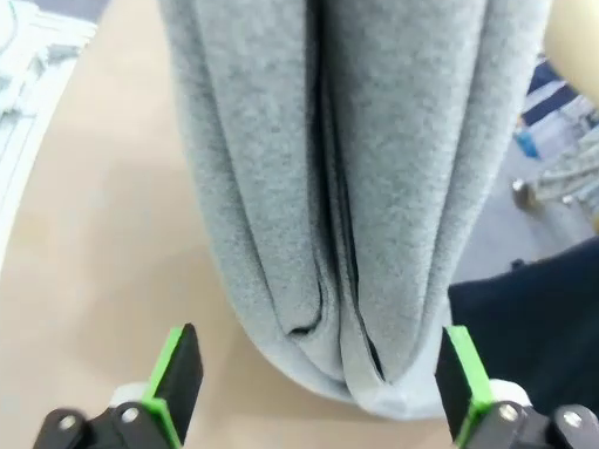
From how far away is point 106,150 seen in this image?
45.8cm

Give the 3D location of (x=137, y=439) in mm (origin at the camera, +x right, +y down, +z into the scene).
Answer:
(-37, 49, 84)

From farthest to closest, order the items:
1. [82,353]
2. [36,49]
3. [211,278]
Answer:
1. [36,49]
2. [211,278]
3. [82,353]

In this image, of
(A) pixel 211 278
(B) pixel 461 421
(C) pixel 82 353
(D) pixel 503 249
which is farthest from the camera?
(D) pixel 503 249

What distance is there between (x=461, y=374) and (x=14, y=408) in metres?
0.382

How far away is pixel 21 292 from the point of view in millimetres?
349

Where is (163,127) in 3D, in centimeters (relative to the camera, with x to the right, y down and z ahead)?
(-17.3, -12.2, 51.1)

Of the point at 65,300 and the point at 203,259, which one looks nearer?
the point at 65,300

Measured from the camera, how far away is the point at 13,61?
580 millimetres

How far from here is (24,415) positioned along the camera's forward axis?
30.0cm

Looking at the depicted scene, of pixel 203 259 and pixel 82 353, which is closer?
pixel 82 353

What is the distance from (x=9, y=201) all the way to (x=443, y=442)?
2.233ft

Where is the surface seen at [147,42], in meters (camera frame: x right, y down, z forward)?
(-0.227, -0.266, 0.559)

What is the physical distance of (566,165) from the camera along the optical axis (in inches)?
92.71

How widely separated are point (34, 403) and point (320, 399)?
0.301m

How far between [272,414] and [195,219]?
23.2 cm

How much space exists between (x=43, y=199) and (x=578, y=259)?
633mm

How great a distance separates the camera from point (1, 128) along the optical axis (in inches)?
21.18

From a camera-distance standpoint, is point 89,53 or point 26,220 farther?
point 89,53

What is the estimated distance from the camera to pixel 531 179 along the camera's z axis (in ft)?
8.626

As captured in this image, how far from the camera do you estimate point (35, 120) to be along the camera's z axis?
573 millimetres

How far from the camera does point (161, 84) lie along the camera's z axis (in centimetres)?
53.9

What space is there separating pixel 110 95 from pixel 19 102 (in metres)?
0.212
